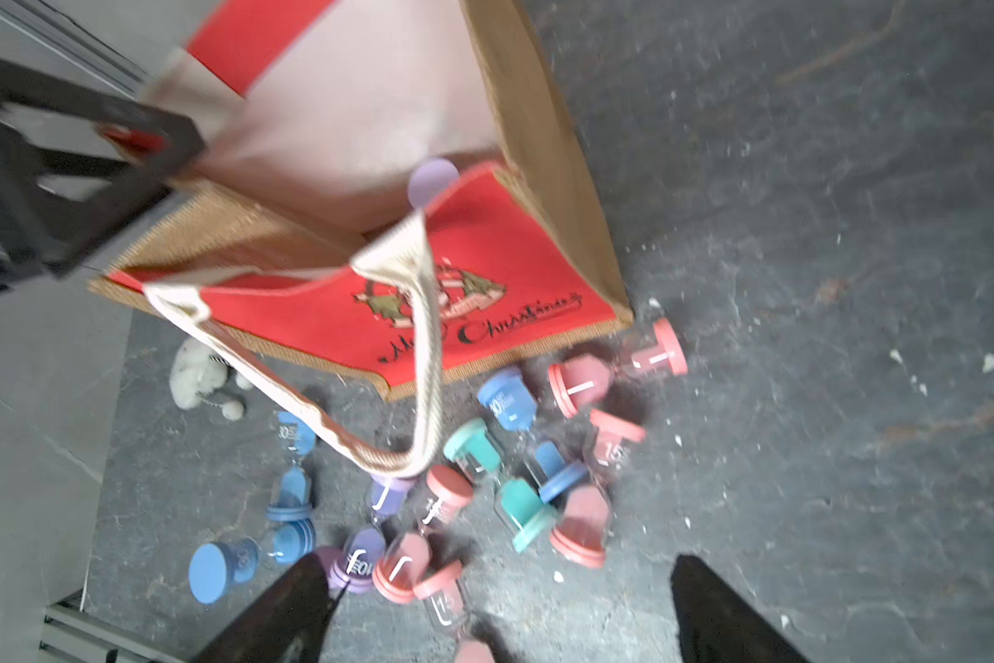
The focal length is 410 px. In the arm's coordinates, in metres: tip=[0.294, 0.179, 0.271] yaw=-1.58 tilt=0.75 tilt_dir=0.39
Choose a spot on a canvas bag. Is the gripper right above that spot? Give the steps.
Canvas bag: pixel (334, 78)
Going straight down, the gripper lands at: (617, 474)
Offset right in the image ≈ -0.138 m
Offset up in the image ≈ 0.224 m
Image right, in the arm's axes = (cos(yaw), sin(yaw)) = (cos(-1.58), sin(-1.58)) = (-0.009, -1.000)
Image up, in the arm's axes = (-sin(yaw), cos(yaw)) = (1.000, -0.009)
Move = offset right × image right + offset up × image up = -0.138 × (-0.009, -1.000) + 0.224 × (1.000, -0.009) = (0.225, 0.136) m
Goal = tip + move = (0.294, 0.179) + (0.225, 0.136) = (0.519, 0.315) m
Length of the move = √(0.225² + 0.136²) = 0.263 m
Lined up (within 0.02 m)? 0.263 ≥ 0.02, so no
